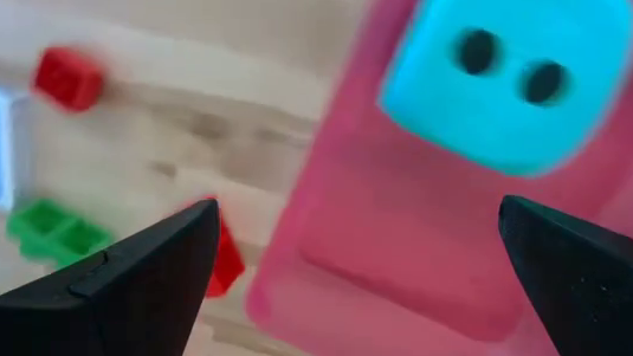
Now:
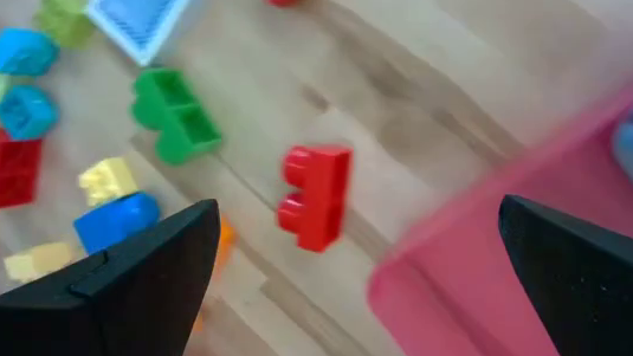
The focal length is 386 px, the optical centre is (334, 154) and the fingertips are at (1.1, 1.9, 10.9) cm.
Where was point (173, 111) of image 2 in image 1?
[52, 238]
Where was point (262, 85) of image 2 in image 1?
[116, 177]
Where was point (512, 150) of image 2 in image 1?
[314, 130]
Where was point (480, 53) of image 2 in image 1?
[255, 69]
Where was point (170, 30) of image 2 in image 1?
[12, 170]
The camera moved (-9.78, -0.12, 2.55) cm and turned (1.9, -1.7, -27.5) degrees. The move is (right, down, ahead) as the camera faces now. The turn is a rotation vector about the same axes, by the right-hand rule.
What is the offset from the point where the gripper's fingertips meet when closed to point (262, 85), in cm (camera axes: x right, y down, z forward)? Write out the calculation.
Match in image 1: (116, 177)
Lens distortion: small
With the camera's turn undone = (116, 177) rotated by (-1.9, 1.7, 27.5) degrees = (142, 90)
Parallax in x = 142 - 262 = -120 px
Pixels from centre = 142 - 334 = -192 px
Depth = (focal length × move right - pixels from centre × move ahead) / parallax = (386 × (-9.78) - (-192) × 2.55) / (-120) = (-3775.08 - (-489.6)) / (-120) = -3285.48 / (-120) = 27.4 cm
Right of the camera = (x - centre x) × depth / focal length = (262 - 334) × 27.4 / 386 = -5.1 cm
Down from the camera = (y - centre y) × depth / focal length = (85 - 154) × 27.4 / 386 = -4.9 cm
From the fingertips = (right, down, depth) - fingertips = (-5.1, -4.9, 27.4) - (1.1, 1.9, 10.9) = (-6.2, -6.8, 16.5) cm
Would closing now pinch that exact spot? no
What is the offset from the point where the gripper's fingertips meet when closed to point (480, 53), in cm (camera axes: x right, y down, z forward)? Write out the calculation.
Match in image 1: (255, 69)
Lens distortion: small
With the camera's turn undone = (255, 69) rotated by (-1.9, 1.7, 27.5) degrees = (312, 58)
Parallax in x = 312 - 480 = -168 px
Pixels from centre = 312 - 334 = -22 px
Depth = (focal length × move right - pixels from centre × move ahead) / parallax = (386 × (-9.78) - (-22) × 2.55) / (-168) = (-3775.08 - (-56.1)) / (-168) = -3718.98 / (-168) = 22.1 cm
Right of the camera = (x - centre x) × depth / focal length = (480 - 334) × 22.1 / 386 = 8.4 cm
Down from the camera = (y - centre y) × depth / focal length = (53 - 154) × 22.1 / 386 = -5.8 cm
From the fingertips = (right, down, depth) - fingertips = (8.4, -5.8, 22.1) - (1.1, 1.9, 10.9) = (7.3, -7.7, 11.2) cm
Would closing now pinch that exact spot? no
